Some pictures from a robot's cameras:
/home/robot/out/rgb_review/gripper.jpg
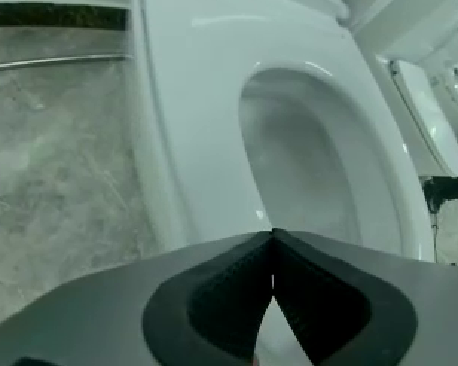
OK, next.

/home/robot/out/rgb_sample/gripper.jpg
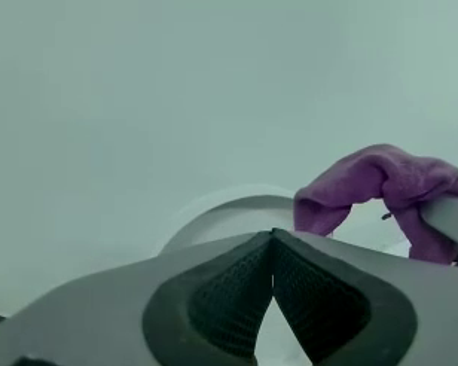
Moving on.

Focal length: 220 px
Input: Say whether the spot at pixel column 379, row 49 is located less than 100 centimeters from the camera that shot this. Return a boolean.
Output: true
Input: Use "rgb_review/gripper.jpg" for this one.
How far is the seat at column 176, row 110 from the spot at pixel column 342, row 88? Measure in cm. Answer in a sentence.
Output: It comes to 25.6 centimeters.
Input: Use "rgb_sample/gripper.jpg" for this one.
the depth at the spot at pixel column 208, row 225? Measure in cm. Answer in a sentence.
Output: That's 39.5 centimeters.
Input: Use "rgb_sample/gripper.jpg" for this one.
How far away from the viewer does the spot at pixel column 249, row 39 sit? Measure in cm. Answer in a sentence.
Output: I'd estimate 35.5 centimeters.
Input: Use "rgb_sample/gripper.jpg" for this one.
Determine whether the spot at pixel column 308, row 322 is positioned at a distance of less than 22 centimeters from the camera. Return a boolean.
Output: true
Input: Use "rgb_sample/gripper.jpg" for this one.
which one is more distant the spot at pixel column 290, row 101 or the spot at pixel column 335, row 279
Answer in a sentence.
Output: The spot at pixel column 290, row 101 is deeper.
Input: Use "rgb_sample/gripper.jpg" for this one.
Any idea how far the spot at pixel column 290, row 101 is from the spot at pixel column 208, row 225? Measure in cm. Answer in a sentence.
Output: They're about 27.7 centimeters apart.
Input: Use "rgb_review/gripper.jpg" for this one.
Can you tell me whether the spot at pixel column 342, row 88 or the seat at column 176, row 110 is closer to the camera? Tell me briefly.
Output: Going with the seat at column 176, row 110.
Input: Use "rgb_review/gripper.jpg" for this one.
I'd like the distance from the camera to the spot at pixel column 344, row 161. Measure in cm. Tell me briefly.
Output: 36.0 centimeters or so.
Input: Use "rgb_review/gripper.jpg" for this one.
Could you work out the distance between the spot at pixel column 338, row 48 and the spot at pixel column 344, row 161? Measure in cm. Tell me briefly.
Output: Close to 19.7 centimeters.
